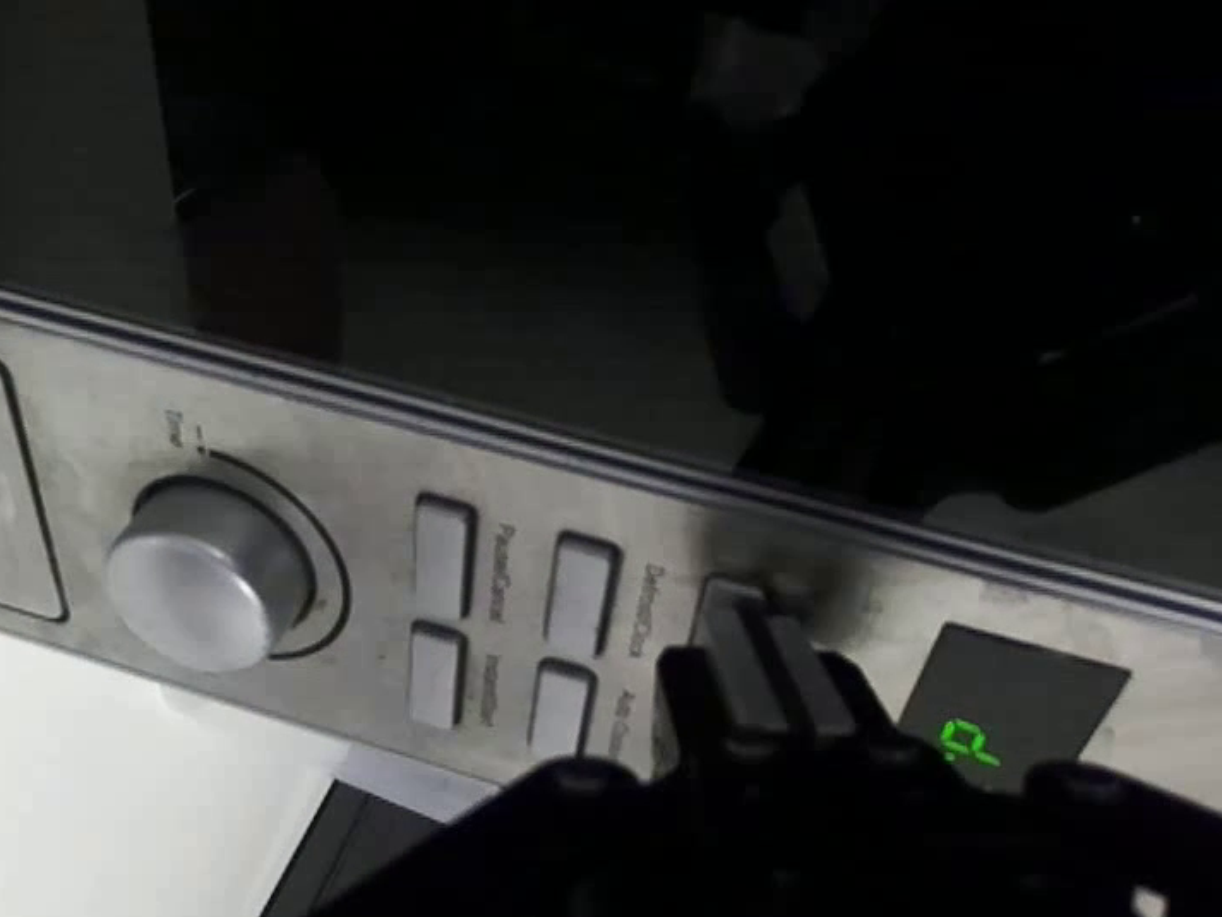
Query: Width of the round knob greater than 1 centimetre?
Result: yes
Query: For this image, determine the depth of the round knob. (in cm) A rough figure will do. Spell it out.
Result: nineteen centimetres
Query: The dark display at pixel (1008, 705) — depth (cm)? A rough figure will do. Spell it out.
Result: seventeen centimetres
